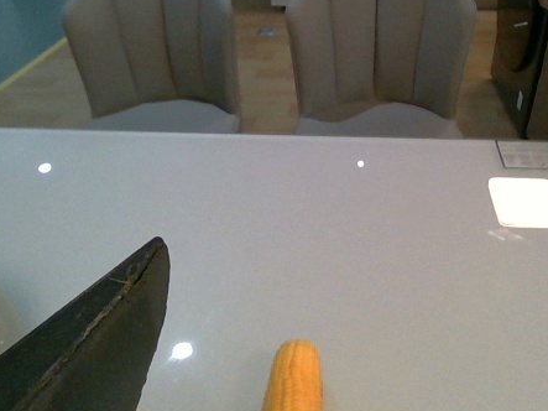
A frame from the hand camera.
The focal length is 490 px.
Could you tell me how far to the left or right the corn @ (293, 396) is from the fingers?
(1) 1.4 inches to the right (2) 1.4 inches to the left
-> (2) 1.4 inches to the left
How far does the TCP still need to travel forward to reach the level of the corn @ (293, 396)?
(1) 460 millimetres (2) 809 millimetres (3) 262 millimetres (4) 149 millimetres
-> (4) 149 millimetres
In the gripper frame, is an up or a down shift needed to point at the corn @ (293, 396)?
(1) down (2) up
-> (1) down
